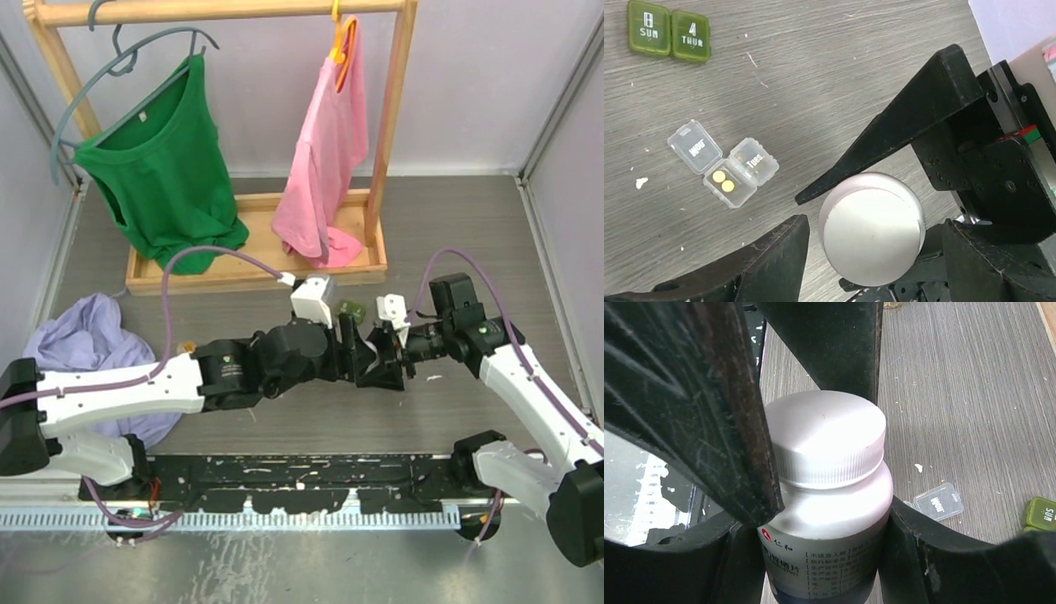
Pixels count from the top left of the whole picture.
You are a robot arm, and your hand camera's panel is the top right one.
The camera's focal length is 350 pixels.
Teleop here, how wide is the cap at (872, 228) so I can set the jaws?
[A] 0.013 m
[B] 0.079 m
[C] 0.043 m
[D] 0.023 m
C
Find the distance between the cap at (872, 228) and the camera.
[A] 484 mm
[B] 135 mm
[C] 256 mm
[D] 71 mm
B
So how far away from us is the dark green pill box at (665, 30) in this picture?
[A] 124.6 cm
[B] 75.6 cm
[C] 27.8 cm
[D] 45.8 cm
C
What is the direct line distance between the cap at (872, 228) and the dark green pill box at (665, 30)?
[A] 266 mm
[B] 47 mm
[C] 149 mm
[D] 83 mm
A
